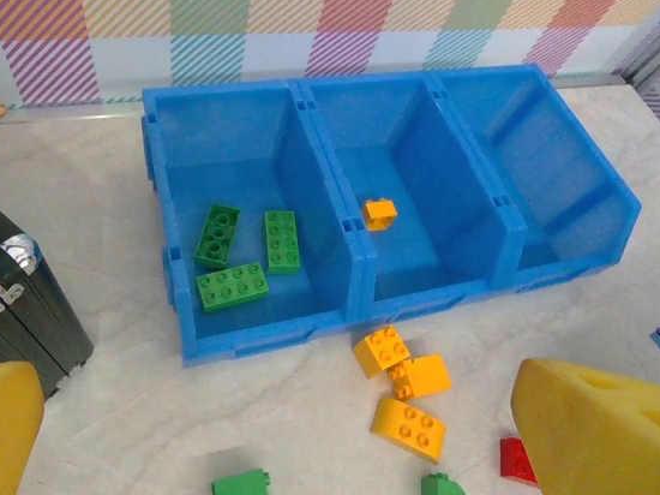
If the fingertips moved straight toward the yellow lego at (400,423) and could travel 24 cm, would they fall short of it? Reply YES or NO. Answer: YES.
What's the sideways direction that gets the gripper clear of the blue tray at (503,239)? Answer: left
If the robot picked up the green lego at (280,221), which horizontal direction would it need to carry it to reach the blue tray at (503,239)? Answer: right
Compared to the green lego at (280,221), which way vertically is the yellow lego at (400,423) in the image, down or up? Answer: down
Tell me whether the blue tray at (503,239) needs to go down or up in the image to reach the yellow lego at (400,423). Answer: down
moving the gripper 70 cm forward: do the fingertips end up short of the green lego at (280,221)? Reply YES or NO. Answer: NO.
